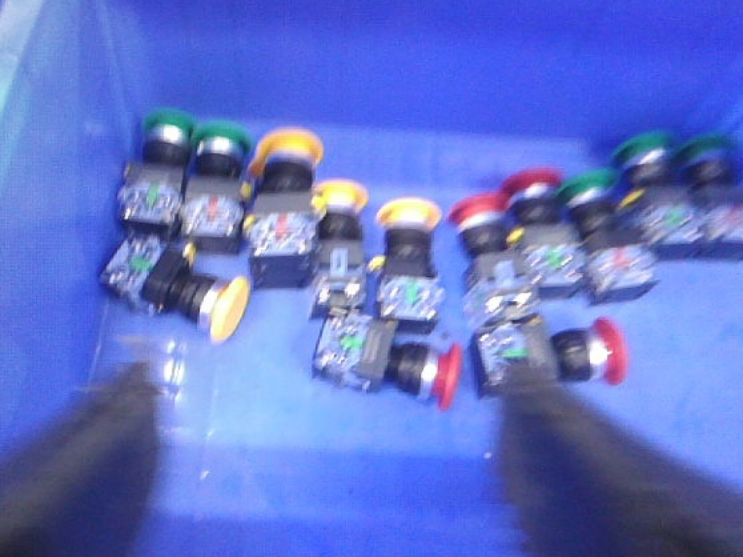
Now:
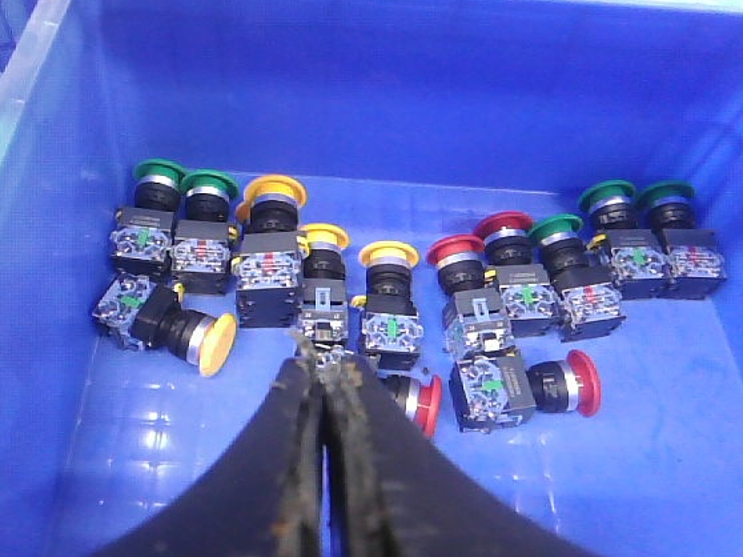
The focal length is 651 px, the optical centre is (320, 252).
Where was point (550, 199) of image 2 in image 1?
[582, 151]
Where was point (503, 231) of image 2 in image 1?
[531, 188]
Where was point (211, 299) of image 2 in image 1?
[223, 259]
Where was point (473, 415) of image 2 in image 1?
[494, 382]
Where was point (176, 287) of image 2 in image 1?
[186, 248]
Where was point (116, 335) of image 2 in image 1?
[126, 298]
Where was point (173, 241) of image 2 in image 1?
[184, 199]
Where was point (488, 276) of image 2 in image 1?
[513, 237]
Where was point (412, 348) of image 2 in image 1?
[431, 314]
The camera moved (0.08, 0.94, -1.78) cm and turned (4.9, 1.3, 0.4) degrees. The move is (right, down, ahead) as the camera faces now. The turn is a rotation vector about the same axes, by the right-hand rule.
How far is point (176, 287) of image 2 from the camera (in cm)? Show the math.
Same point in image 1: (186, 248)
Lens distortion: small
Without the rotation = (186, 248) rotated by (-4.9, -1.3, -0.4) degrees = (170, 305)
Disparity in y = 305 - 287 = 18 px
Pixels from centre = 305 - 252 = 53 px
Depth = (focal length * move down - pixels from centre * move ahead) / disparity = (651 * 0.94 - 53 * (-1.78)) / 18 = (611.94 - (-94.34)) / 18 = 706.28 / 18 = 39.2 cm
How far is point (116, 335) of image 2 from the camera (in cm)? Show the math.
Same point in image 1: (126, 298)
Lens distortion: small
Without the rotation = (126, 298) rotated by (-4.9, -1.3, -0.4) degrees = (108, 356)
Disparity in y = 356 - 335 = 21 px
Pixels from centre = 356 - 252 = 104 px
Depth = (focal length * move down - pixels from centre * move ahead) / disparity = (651 * 0.94 - 104 * (-1.78)) / 21 = (611.94 - (-185.12)) / 21 = 797.06 / 21 = 38.0 cm
